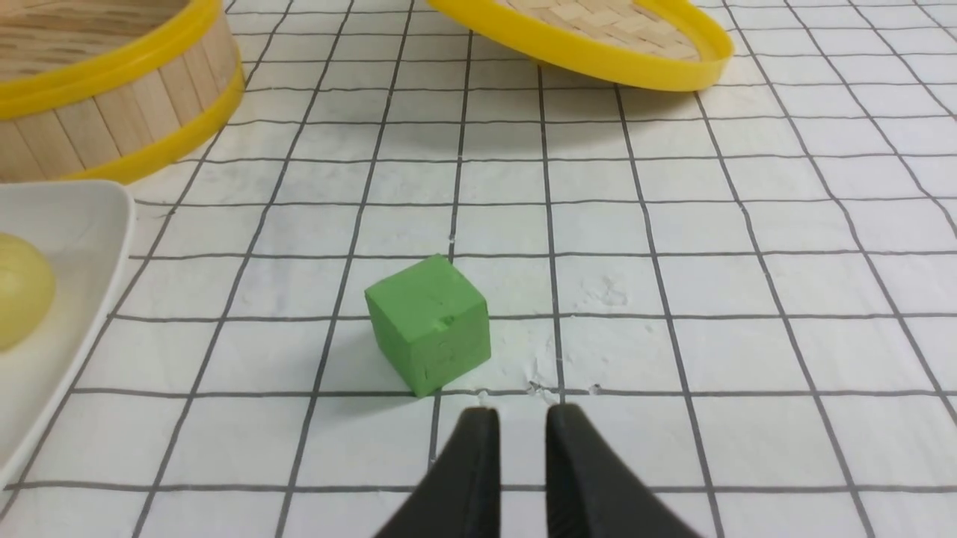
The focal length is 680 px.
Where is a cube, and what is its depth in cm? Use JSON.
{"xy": [428, 323], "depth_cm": 24.4}
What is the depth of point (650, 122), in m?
0.407
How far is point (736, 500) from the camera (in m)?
0.232
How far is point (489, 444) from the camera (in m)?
0.102
